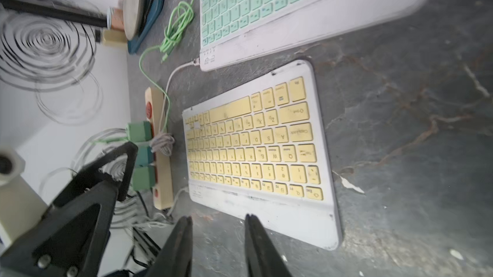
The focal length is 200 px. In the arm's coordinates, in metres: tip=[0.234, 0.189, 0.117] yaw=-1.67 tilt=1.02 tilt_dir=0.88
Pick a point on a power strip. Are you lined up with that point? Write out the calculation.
Power strip: at (163, 190)
Going straight down, the gripper lands at: (324, 185)
Error right in the image ≈ -0.326 m
Error up in the image ≈ -0.089 m
Image right, in the arm's axes = (cos(yaw), sin(yaw)) = (cos(-1.67), sin(-1.67)) = (-0.099, -0.995)
Image up, in the arm's axes = (-sin(yaw), cos(yaw)) = (0.995, -0.099)
Move = error right × image right + error up × image up = -0.326 × (-0.099, -0.995) + (-0.089) × (0.995, -0.099) = (-0.056, 0.333) m
Target = tip + move = (0.234, 0.189) + (-0.056, 0.333) = (0.178, 0.522) m
Length of the move = √((-0.056)² + 0.333²) = 0.338 m
Lined up (within 0.02 m)? 0.338 ≥ 0.02, so no
